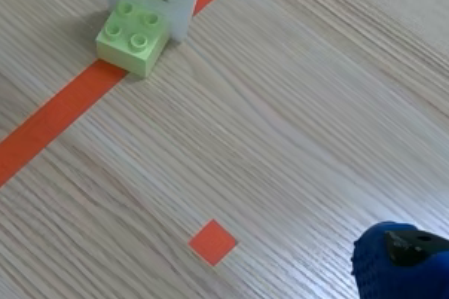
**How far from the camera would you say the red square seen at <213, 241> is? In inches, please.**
~12 in.

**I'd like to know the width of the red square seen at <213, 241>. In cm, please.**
~2 cm.

